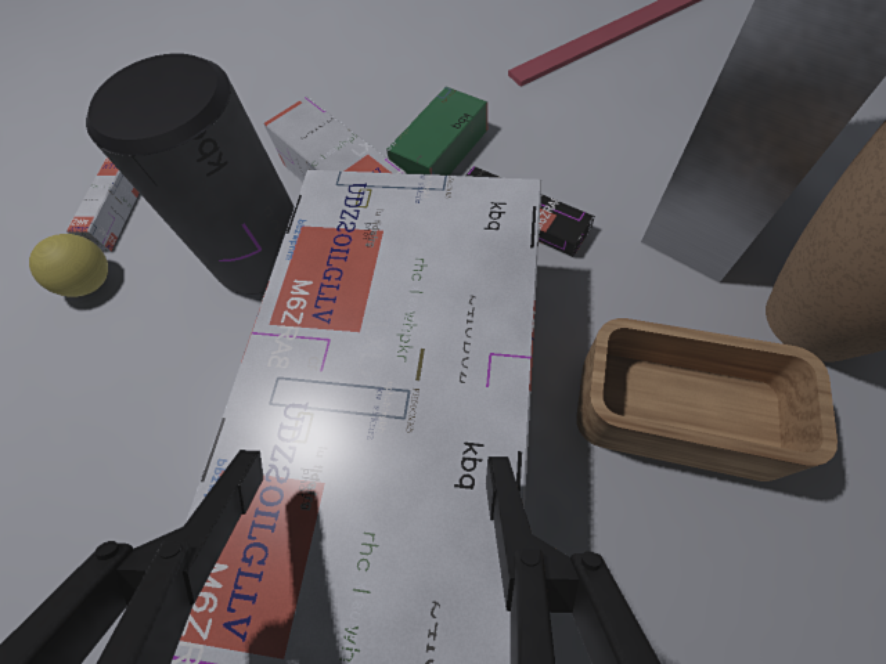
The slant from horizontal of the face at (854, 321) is 81 deg.
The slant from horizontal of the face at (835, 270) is 83 deg.
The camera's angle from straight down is 27 deg.
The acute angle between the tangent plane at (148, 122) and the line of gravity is 90 deg.
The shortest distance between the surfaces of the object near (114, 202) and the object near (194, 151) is 3.1 inches.
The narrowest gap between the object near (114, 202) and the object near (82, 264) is 0.2 inches.
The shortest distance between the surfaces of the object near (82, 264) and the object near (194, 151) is 2.5 inches.
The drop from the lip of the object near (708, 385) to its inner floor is 1.3 inches.
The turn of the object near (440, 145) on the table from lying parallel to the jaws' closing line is 57 deg.
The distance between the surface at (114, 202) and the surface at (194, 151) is 6.8 inches.
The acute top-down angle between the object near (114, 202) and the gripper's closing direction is 86 deg.
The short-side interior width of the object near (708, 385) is 1.8 inches.
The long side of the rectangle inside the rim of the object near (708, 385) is 3.7 inches.
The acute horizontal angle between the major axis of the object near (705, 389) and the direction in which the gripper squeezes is 13 deg.
